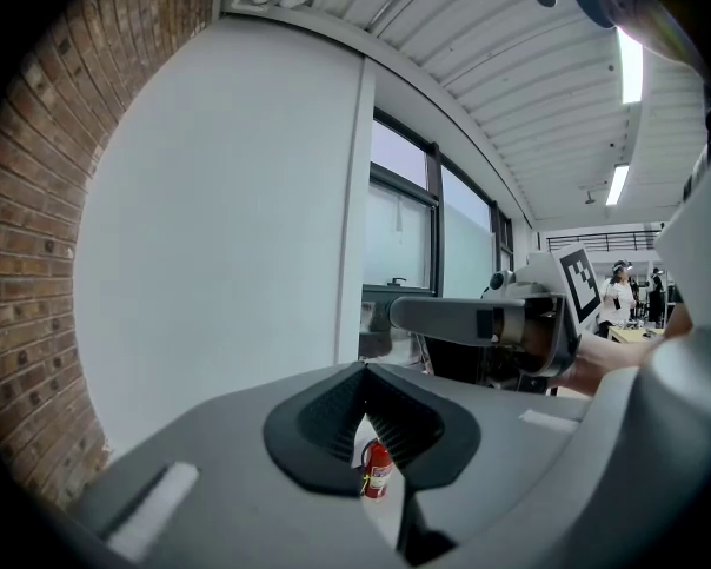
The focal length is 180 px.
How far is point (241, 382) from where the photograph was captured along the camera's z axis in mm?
535

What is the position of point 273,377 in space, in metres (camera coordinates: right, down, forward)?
(-0.302, 0.344, 0.587)

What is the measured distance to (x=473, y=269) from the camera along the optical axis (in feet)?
6.337

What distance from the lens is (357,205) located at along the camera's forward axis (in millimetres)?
707

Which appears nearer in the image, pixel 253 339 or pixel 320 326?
pixel 253 339

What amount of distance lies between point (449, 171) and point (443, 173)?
0.180 metres

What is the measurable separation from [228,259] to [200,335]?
0.878 feet

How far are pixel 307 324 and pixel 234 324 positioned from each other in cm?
25.5

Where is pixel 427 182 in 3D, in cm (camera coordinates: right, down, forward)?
(69.8, -99.5, 149.1)

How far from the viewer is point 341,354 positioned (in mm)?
691

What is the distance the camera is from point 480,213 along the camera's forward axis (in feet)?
7.015

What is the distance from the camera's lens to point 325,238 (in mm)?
668

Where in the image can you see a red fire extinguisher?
(378,470)

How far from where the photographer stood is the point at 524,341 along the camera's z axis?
0.294 ft

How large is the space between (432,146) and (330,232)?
1691 mm

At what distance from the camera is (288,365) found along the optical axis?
2.019 ft

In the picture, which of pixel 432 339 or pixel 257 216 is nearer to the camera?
pixel 432 339

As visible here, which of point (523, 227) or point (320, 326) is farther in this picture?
point (523, 227)
